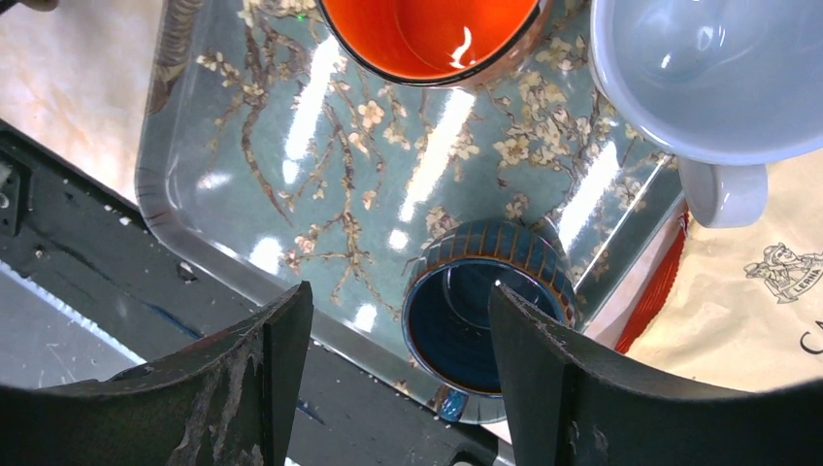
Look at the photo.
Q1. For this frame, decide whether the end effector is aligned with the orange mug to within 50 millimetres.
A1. yep

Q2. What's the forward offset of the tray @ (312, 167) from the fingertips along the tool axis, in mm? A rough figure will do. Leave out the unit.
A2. 124

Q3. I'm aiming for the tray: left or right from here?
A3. left

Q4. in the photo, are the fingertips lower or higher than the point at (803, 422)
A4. higher

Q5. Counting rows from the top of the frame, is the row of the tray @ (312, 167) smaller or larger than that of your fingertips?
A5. smaller

